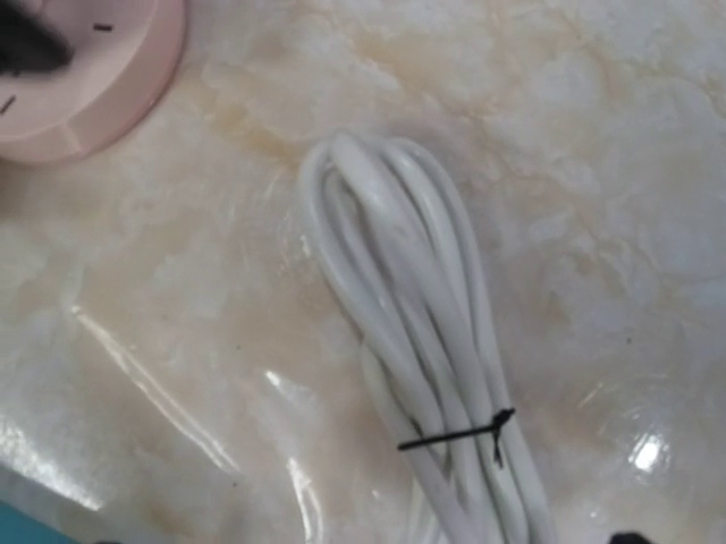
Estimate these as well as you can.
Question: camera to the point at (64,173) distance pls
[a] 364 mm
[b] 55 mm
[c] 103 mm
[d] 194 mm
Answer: d

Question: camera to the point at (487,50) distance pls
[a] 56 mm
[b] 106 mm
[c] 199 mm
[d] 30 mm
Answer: c

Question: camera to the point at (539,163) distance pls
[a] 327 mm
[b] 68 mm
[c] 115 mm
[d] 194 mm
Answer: d

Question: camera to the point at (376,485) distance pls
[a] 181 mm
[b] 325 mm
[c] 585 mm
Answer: a

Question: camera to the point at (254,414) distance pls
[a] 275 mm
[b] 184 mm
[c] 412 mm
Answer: b

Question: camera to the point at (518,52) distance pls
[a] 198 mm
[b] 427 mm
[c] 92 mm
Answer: a

